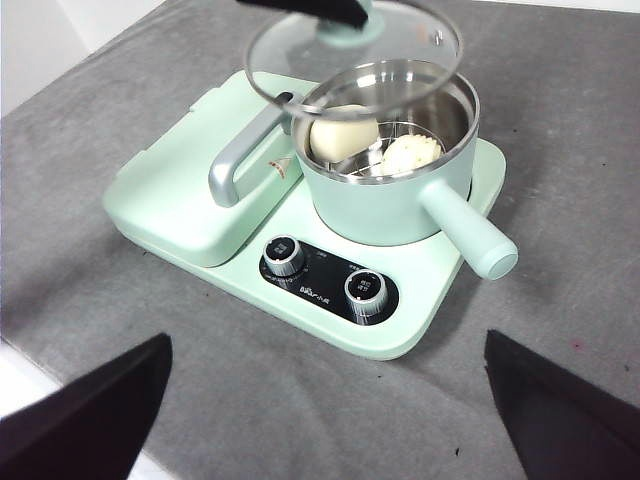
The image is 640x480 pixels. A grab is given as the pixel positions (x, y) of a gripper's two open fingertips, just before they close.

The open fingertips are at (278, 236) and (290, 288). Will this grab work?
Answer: Yes

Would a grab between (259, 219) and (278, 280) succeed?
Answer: No

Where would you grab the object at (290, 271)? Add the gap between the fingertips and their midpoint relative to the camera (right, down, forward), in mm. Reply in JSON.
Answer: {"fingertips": [[278, 229], [298, 293]], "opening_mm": 77, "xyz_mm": [-36, 19, 402]}

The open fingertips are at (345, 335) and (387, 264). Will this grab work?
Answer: No

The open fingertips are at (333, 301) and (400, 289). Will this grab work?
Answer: Yes

